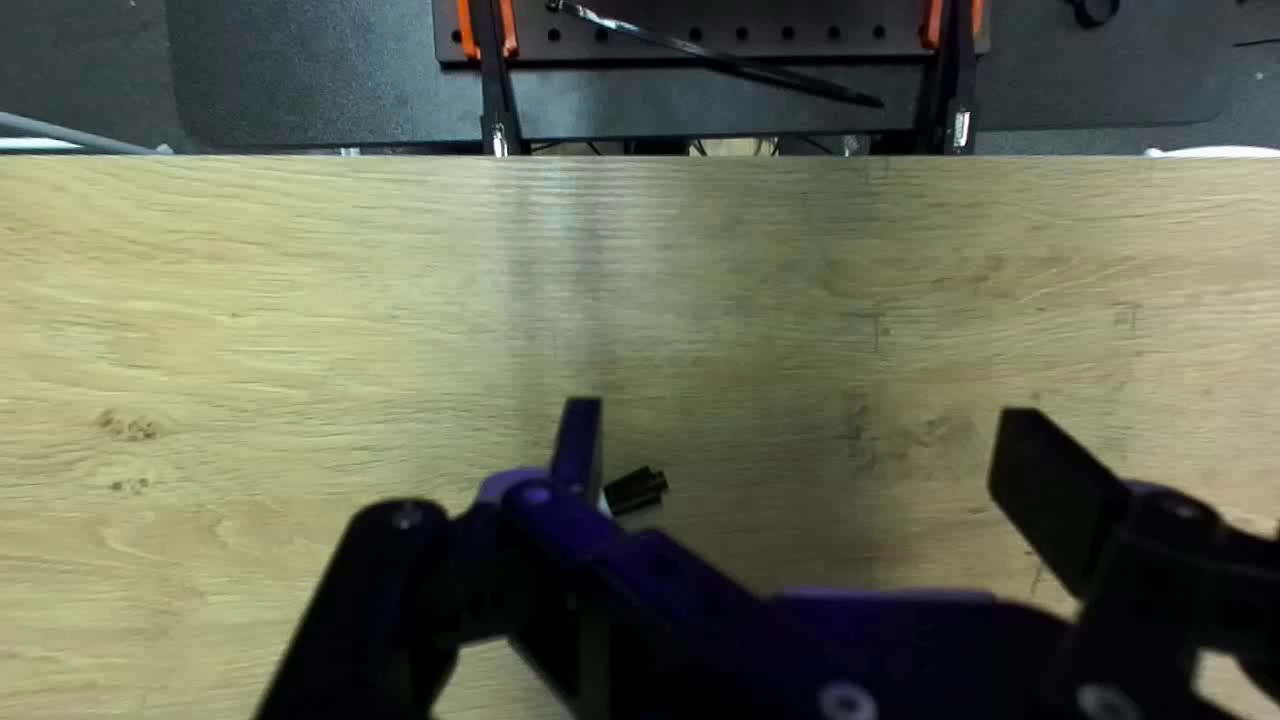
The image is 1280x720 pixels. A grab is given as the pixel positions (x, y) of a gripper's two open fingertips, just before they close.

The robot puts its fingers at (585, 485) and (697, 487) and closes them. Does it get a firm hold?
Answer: Yes

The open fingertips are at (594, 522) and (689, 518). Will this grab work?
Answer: No

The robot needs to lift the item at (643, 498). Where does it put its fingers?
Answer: [[592, 491], [688, 478]]

